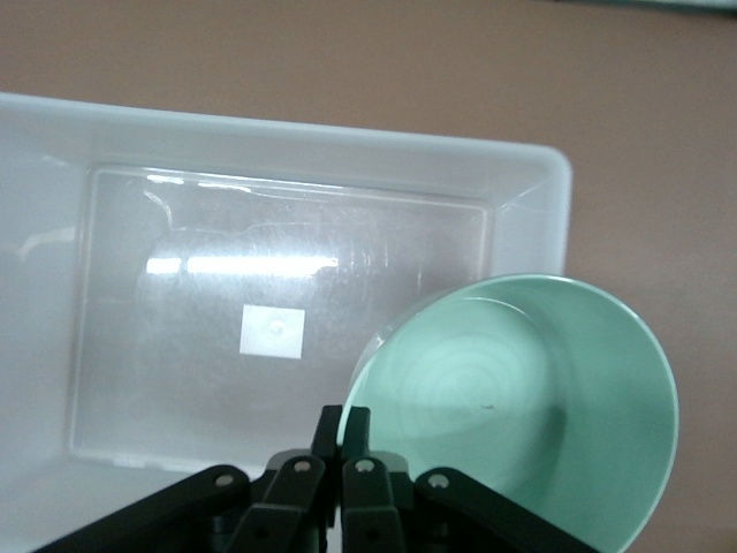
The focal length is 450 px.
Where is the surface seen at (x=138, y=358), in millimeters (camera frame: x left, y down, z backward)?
(169, 56, -321)

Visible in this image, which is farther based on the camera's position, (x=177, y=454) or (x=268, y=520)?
(x=177, y=454)

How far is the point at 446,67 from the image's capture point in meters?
0.325

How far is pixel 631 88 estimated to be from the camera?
32.8 centimetres

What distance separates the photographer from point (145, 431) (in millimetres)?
322

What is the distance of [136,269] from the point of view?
320 mm

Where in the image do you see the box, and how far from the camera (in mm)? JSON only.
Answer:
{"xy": [288, 150], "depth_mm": 257}

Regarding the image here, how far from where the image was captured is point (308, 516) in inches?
3.76

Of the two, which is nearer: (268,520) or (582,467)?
(268,520)

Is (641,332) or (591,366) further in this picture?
(591,366)

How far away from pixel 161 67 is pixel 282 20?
3.70 inches

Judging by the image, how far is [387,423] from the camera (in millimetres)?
199

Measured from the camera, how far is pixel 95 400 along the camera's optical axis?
0.321 meters

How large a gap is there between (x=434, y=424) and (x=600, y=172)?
237 millimetres

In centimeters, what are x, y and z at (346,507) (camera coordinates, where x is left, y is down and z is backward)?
(0.6, 4.8, -9.5)

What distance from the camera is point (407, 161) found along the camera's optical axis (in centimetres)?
25.5

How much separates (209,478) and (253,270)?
0.225 meters

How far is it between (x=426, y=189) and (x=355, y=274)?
0.079 meters
